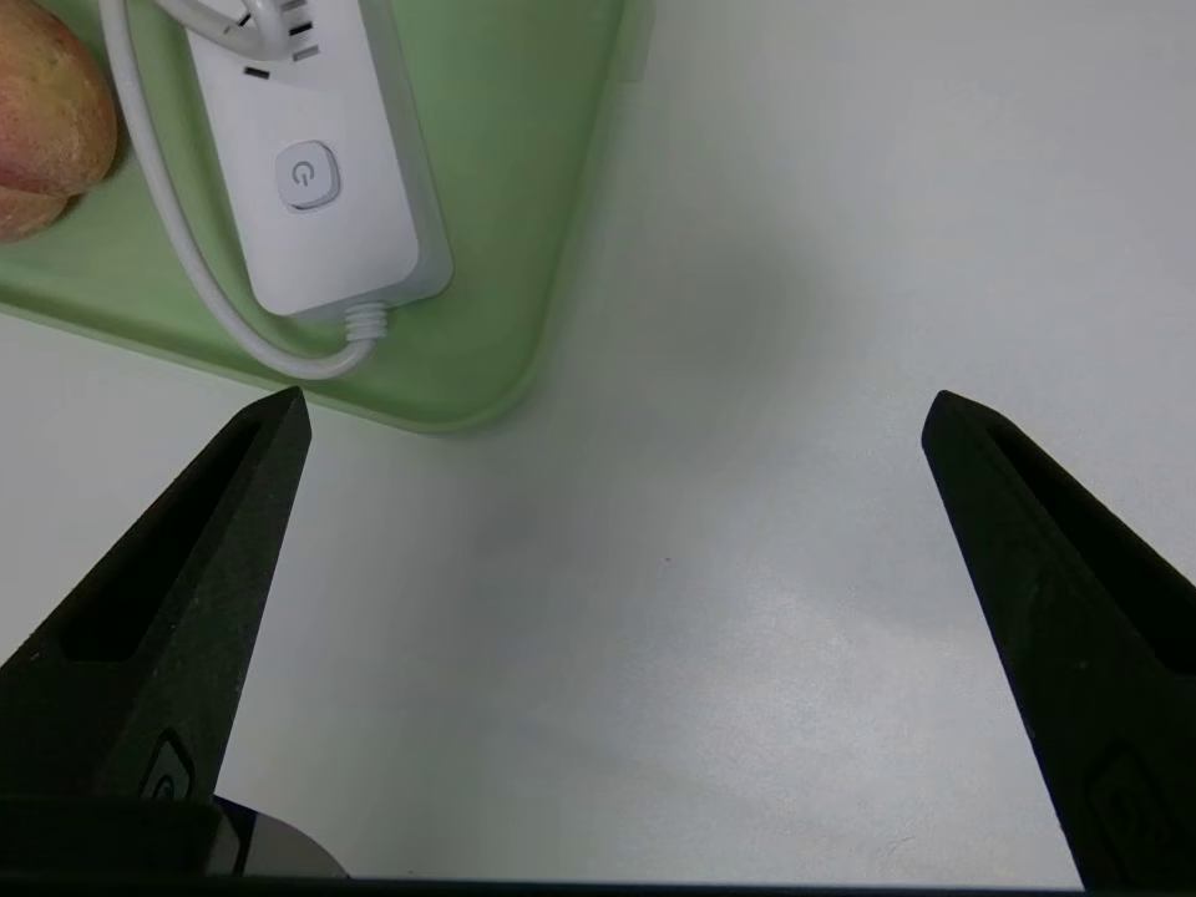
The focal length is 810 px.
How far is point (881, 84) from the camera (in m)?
0.212
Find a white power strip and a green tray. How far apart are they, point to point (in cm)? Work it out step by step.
White power strip: pixel (313, 110), depth ≈ 20.8 cm
Green tray: pixel (506, 57), depth ≈ 22.8 cm
Difference in the image plane ≈ 5.4 cm
Depth difference = 22.8 - 20.8 = 2.0 cm
Distance = √(difference in the image plane² + depth difference²) = √(5.4² + 2.0²) = 5.8 cm
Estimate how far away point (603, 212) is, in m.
0.229
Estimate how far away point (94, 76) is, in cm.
22.9
